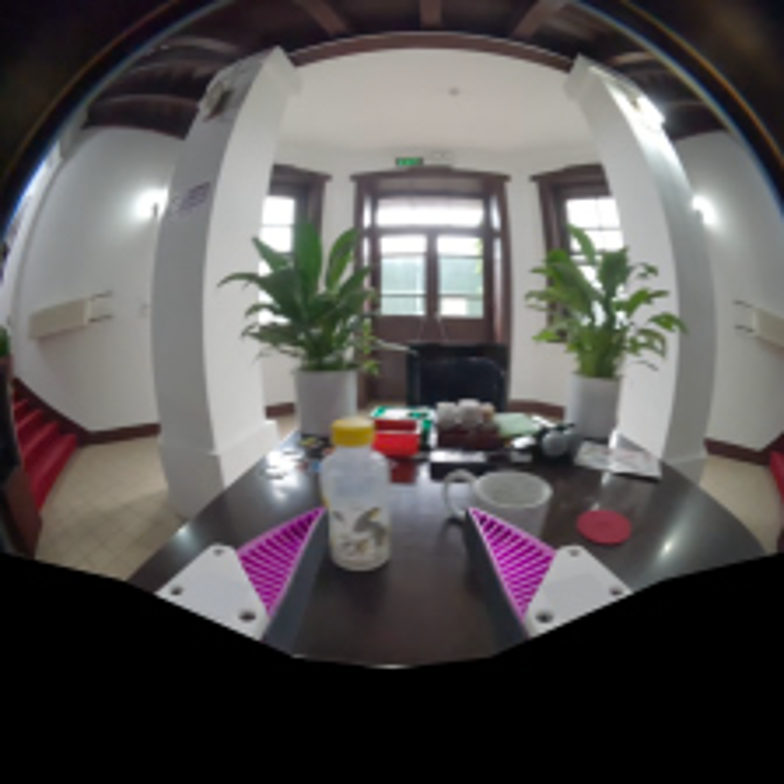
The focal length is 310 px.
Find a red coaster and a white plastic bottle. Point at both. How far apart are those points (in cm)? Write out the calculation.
Red coaster: at (603, 526), depth ≈ 31.8 cm
White plastic bottle: at (355, 481), depth ≈ 26.8 cm
Offset in the image plane ≈ 34.6 cm
Depth offset = 31.8 - 26.8 = 5.0 cm
Straight-line distance = √(offset in the image plane² + depth offset²) = √(34.6² + 5.0²) = 35.0 cm
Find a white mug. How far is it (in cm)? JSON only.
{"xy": [509, 495], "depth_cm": 35.9}
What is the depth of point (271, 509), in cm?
41.1
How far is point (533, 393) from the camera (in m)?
3.509
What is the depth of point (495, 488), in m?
0.361
